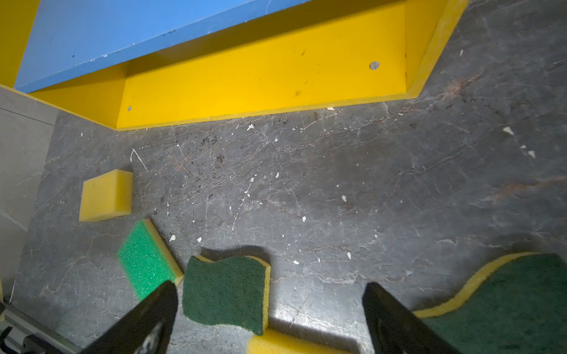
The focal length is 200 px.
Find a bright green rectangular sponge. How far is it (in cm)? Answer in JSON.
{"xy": [146, 260], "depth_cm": 29.1}
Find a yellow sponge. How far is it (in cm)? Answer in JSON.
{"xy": [107, 191], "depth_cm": 34.2}
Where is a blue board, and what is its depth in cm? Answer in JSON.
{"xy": [87, 36], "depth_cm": 21.5}
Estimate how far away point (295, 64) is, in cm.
26.2
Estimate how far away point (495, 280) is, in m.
0.151
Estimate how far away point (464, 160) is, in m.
0.188
